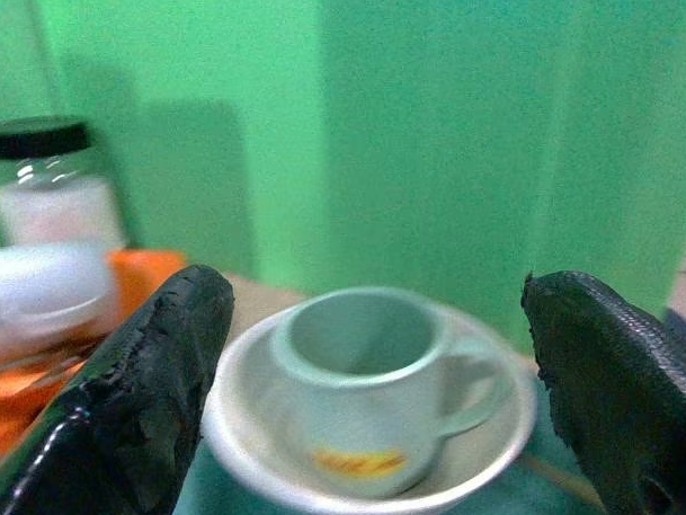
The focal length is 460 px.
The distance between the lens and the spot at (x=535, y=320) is 93 millimeters.
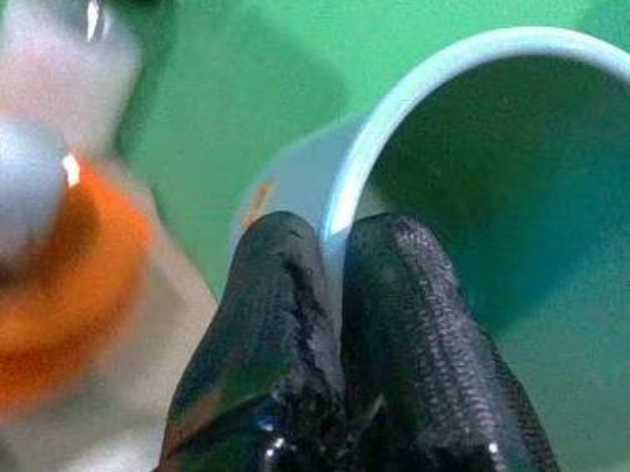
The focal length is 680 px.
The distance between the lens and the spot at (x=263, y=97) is 397 millimeters.
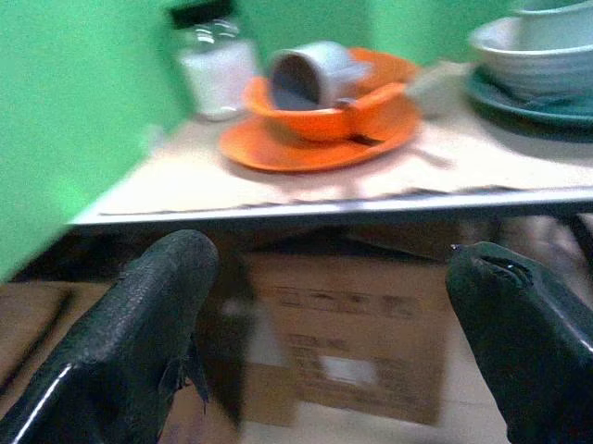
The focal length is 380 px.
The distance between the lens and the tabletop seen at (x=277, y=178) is 370 millimeters.
